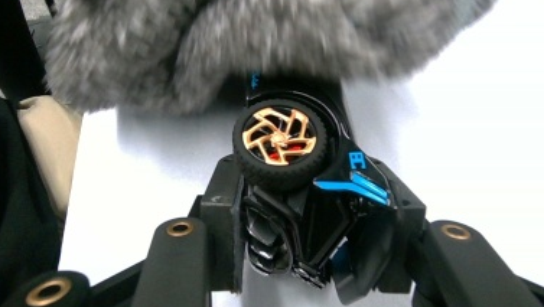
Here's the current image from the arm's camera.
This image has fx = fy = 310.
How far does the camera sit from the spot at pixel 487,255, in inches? 2.3
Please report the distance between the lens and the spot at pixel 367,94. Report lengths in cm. 16.7
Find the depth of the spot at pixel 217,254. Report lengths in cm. 7.3
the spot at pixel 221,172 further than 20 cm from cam nope
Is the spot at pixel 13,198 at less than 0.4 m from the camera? yep
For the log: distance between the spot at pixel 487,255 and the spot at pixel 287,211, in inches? 1.6
